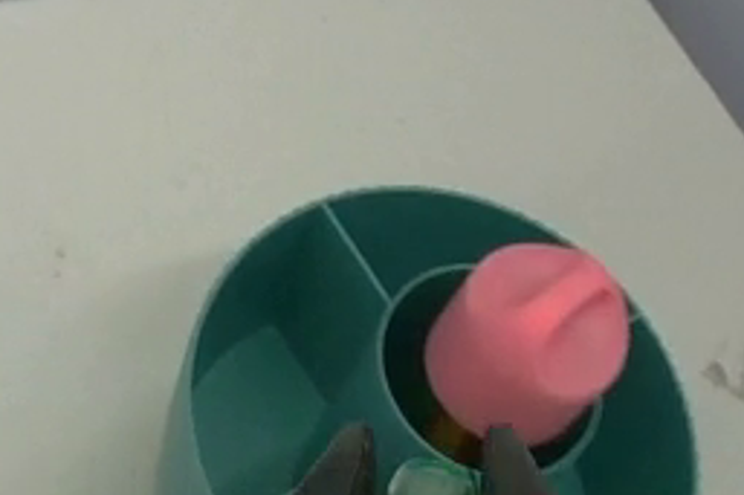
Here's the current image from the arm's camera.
### Length of the pink-capped glue stick, in meters?
0.061 m

### How about the pink-capped glue stick, does it exceed 0.02 m across? Answer yes or no.
Yes

### Distance from camera: which is greater, the pink-capped glue stick or the round teal container?
The round teal container

